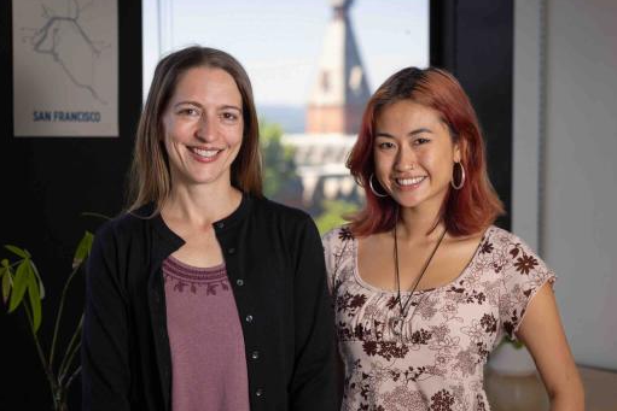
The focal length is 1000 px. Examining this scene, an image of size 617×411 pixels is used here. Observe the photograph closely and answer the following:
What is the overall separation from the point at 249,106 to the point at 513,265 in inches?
23.8

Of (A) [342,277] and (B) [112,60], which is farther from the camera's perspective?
(B) [112,60]

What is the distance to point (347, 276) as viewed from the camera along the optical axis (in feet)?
6.65

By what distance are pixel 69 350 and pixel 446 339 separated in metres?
1.33

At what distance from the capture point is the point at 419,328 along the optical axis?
1.92 meters

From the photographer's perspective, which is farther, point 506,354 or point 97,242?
point 506,354

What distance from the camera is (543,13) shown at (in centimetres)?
407

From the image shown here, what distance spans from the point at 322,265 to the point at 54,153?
1.34 meters

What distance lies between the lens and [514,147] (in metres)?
4.12

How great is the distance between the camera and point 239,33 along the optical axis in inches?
135

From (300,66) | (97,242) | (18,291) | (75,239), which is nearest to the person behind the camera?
(97,242)

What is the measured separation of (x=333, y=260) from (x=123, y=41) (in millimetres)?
1350

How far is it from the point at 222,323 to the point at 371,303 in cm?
33

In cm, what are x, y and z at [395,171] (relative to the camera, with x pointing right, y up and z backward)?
(17, 7, -196)

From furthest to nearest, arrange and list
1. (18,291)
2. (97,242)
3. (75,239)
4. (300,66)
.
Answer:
1. (300,66)
2. (75,239)
3. (18,291)
4. (97,242)

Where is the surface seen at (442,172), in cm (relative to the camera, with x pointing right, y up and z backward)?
(27, 6, -197)

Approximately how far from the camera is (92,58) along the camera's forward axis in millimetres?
3020

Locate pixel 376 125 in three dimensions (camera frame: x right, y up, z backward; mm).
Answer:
(137, 161, -2014)

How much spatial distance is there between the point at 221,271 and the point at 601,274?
2.48m

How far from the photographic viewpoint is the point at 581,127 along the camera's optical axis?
3953mm

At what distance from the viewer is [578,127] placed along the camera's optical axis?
3962 mm

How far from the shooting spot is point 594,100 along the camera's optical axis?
3.91 m

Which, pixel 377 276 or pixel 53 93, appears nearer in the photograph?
pixel 377 276
